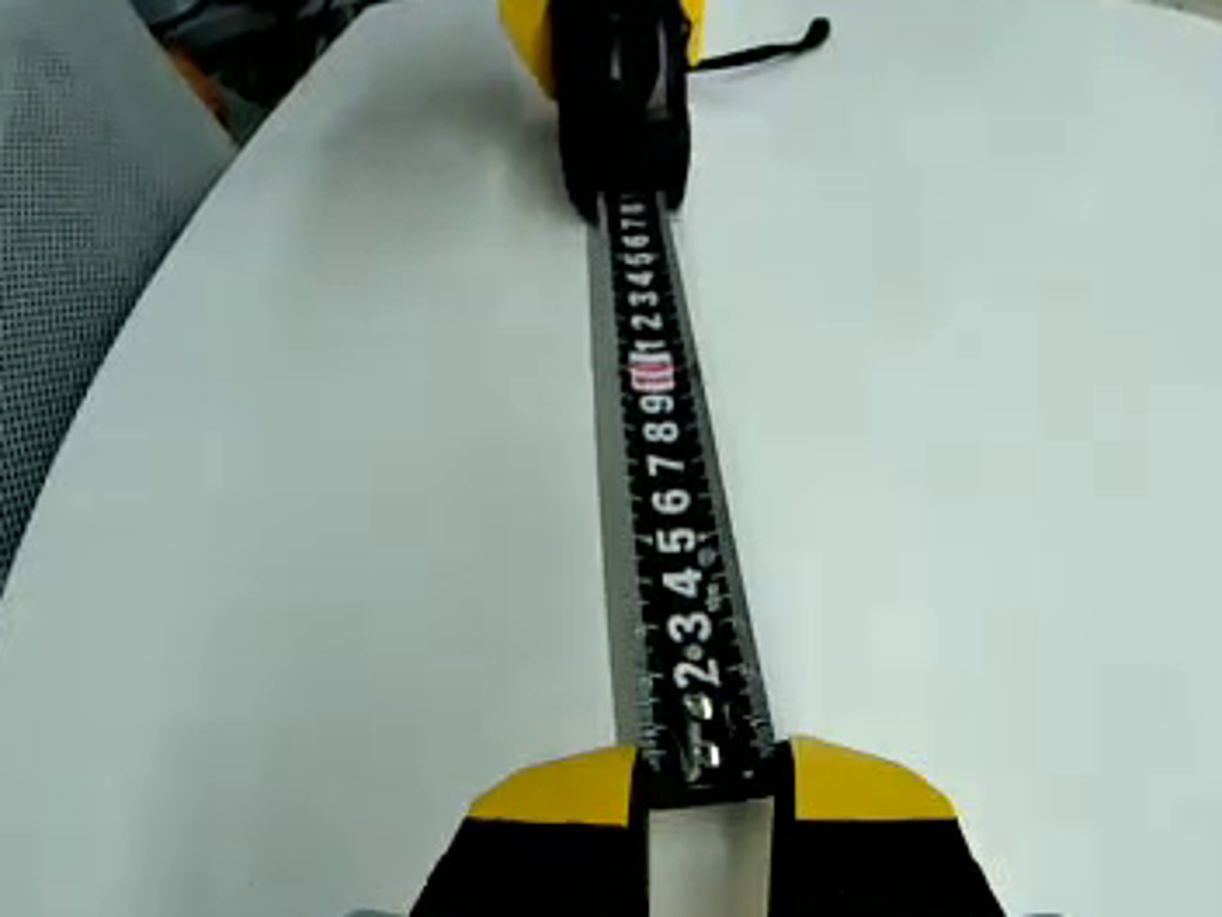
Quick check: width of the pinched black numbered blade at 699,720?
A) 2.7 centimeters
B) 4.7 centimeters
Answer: A) 2.7 centimeters
